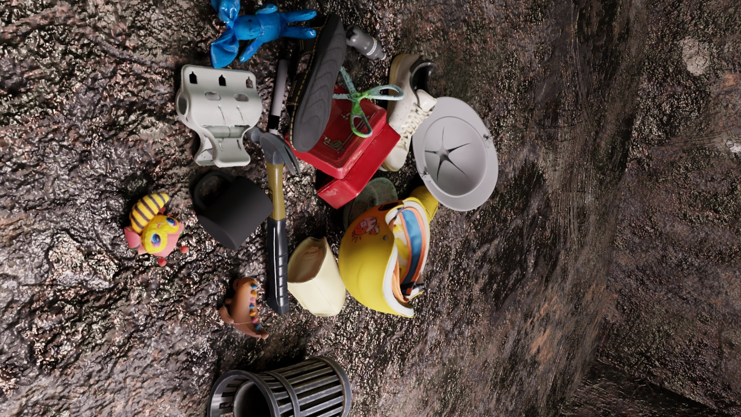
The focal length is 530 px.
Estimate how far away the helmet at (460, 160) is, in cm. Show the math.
Edge pixels: (456, 98), (456, 210)
Real size: about 25.8 cm
Size in pixels = 210 - 98 = 112 px
Depth = focal length * real size / size in pixels = 530 * 25.8 / 112 = 122.1 cm
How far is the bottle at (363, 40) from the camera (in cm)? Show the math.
Edge pixels: (345, 31), (385, 57)
Real size: about 8.7 cm
Size in pixels = sqrt((385 - 345)^2 + (57 - 31)^2) = 48 px
Depth = focal length * real size / size in pixels = 530 * 8.7 / 48 = 96.1 cm
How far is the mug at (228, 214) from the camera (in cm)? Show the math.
Edge pixels: (200, 178), (255, 230)
Real size: about 11.5 cm
Size in pixels = sqrt((255 - 200)^2 + (230 - 178)^2) = 76 px
Depth = focal length * real size / size in pixels = 530 * 11.5 / 76 = 80.2 cm
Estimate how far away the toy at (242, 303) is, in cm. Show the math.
Edge pixels: (250, 277), (250, 335)
Real size: about 9.7 cm
Size in pixels = 335 - 277 = 58 px
Depth = focal length * real size / size in pixels = 530 * 9.7 / 58 = 88.6 cm
